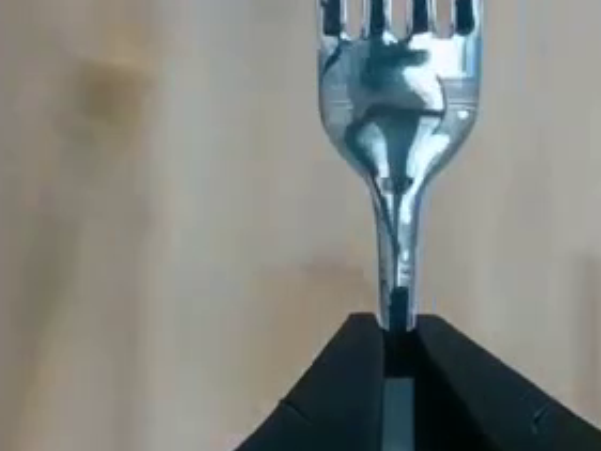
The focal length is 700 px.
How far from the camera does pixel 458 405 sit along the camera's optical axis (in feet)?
0.252

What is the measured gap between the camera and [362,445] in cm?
6.5

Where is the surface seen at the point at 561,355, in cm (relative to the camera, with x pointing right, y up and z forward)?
(11.0, -5.5, 28.6)

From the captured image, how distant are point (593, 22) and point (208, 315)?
20.7 cm

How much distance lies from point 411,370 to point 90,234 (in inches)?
8.02

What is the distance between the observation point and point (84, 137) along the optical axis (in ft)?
0.917

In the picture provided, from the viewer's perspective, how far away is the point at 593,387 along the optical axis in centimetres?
28.5

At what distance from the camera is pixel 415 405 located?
0.096m

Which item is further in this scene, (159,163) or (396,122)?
(159,163)

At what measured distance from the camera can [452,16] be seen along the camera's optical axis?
0.098m

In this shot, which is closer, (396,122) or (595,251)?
(396,122)

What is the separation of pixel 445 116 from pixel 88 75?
0.216 meters

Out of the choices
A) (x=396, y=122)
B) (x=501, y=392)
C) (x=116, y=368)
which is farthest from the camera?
(x=116, y=368)

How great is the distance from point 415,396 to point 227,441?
0.193 meters

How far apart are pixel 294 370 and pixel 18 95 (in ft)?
0.501

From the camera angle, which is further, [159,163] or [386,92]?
[159,163]

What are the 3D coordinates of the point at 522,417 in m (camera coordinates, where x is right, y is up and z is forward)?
(0.023, -0.020, 0.071)

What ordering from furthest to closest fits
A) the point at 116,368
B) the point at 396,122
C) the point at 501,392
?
the point at 116,368
the point at 396,122
the point at 501,392

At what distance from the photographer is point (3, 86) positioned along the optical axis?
10.99 inches

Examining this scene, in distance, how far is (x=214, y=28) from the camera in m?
0.287

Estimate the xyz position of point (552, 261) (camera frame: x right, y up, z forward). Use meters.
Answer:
(0.107, -0.015, 0.289)

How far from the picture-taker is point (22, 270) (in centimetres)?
27.4

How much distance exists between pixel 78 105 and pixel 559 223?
7.97 inches
